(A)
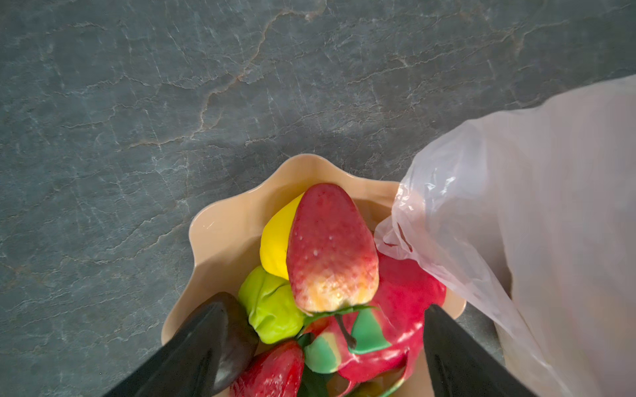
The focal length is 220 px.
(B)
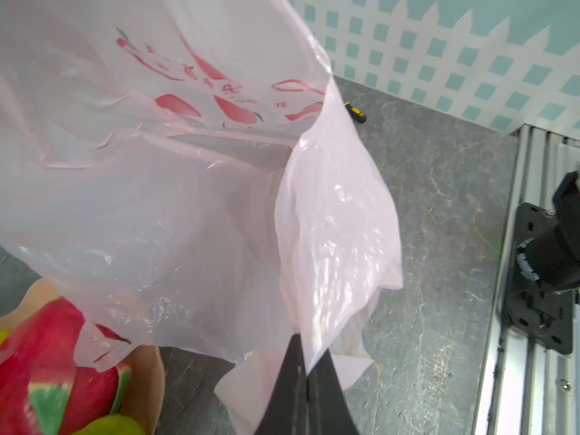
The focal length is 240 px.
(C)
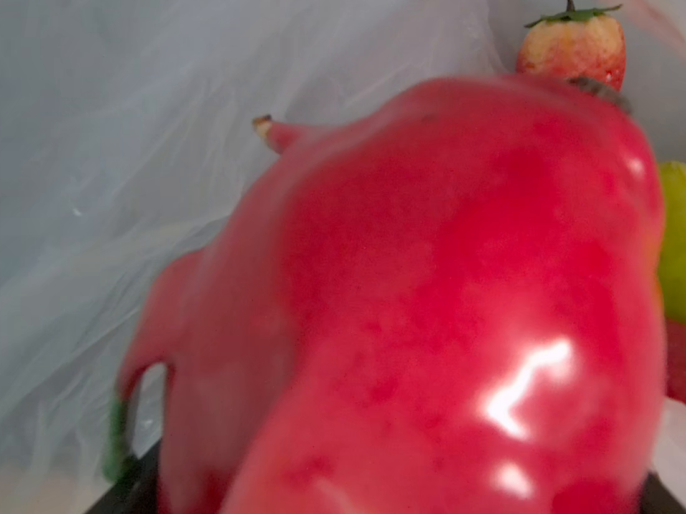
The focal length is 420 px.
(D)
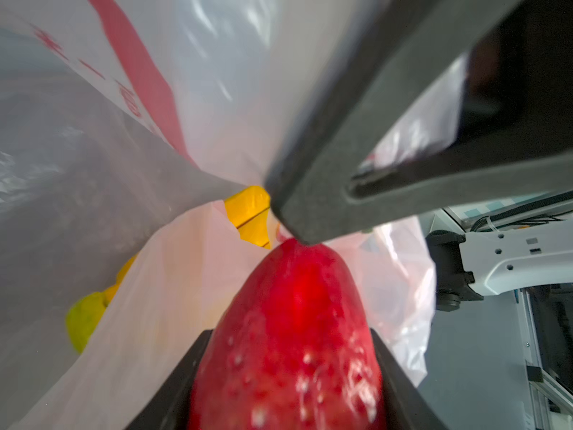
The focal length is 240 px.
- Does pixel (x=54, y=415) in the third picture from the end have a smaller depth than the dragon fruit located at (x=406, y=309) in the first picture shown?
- no
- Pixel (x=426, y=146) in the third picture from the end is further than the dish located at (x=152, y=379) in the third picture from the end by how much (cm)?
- approx. 21.1 cm
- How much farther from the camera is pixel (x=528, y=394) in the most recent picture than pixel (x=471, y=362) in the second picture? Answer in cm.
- 24.0 cm
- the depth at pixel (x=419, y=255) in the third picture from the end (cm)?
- approx. 34.1 cm
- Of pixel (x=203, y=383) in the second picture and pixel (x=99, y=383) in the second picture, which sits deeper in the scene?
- pixel (x=203, y=383) in the second picture
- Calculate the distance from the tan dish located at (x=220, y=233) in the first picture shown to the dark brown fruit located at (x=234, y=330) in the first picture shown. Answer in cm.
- approx. 7.3 cm
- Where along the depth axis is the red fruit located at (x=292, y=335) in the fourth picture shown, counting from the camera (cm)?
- approx. 6.3 cm
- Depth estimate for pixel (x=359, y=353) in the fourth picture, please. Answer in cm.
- approx. 6.6 cm
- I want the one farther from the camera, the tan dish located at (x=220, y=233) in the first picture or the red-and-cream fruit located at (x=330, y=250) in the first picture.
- the tan dish
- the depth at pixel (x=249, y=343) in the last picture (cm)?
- approx. 6.1 cm
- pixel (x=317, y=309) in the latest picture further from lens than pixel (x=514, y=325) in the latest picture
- no
